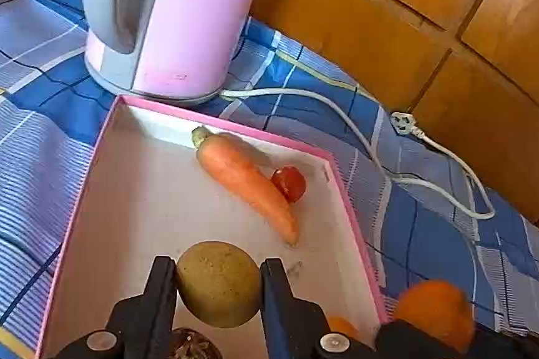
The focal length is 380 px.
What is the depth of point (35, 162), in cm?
24.3
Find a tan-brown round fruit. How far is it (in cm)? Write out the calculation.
Position in the image: (217, 274)
Edge pixels: (218, 241), (218, 327)
Size in the image = 327 - 241 = 86 px
Real size ≈ 2.7 cm
Distance = focal length * real size / size in the image = 380 * 2.7 / 86 = 11.9 cm
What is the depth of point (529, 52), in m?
0.39
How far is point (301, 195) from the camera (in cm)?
29.6
